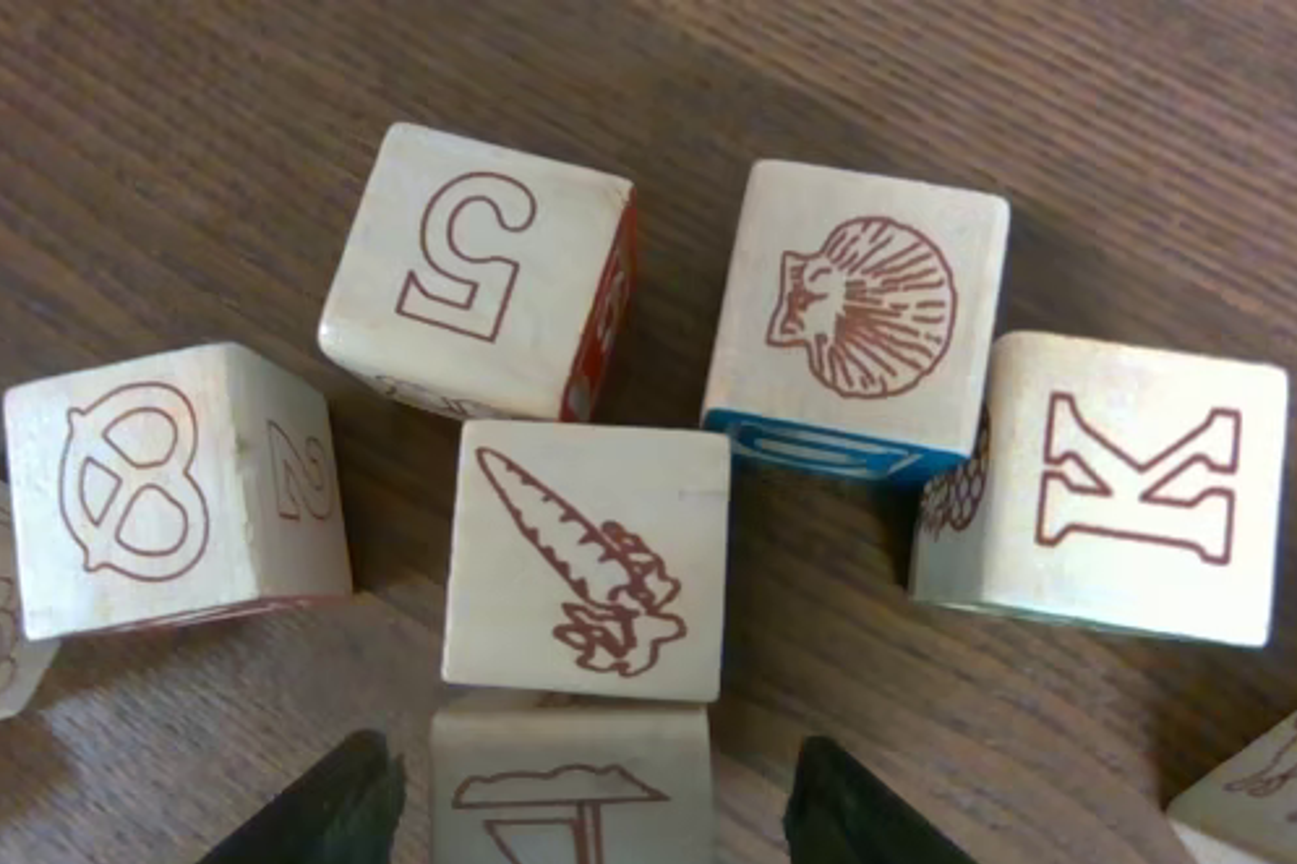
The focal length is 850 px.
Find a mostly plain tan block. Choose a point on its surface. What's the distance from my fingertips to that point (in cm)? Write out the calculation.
Where the fingertips would meet: at (585, 777), depth ≈ 9.5 cm
Mostly plain tan block: at (181, 525), depth ≈ 9.7 cm
Ahead = object depth - fingertip depth = 9.7 - 9.5 = 0.2 cm
Right of the fingertips ≈ -4.6 cm
Down from the fingertips ≈ -2.8 cm
Distance = √(ahead² + right² + down²) = √(0.2² + (-4.6)² + (-2.8)²) = 5.4 cm
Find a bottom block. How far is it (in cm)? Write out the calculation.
Pixel: (575, 818)
Edge pixels: (434, 817), (713, 817)
Span in pixels = 713 - 434 = 279 px
Physical span ≈ 2.9 cm
Distance from the camera = focal length · physical span / span in pixels = 850 · 2.9 / 279 = 8.8 cm
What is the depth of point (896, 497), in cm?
12.2
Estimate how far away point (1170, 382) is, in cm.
9.2
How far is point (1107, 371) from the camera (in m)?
0.092
